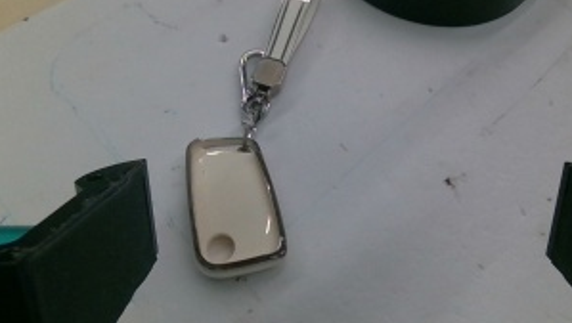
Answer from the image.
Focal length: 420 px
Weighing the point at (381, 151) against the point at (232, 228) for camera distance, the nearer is the point at (232, 228).
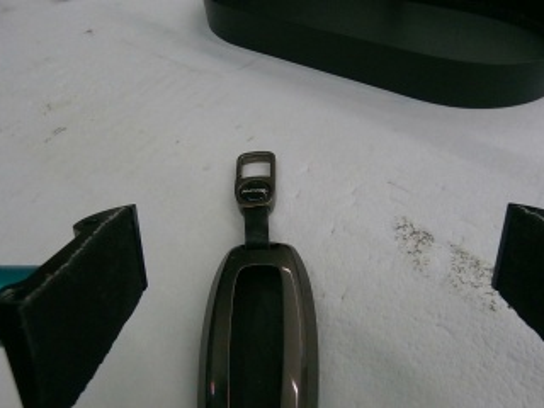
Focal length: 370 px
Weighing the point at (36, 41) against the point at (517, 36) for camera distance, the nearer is the point at (517, 36).
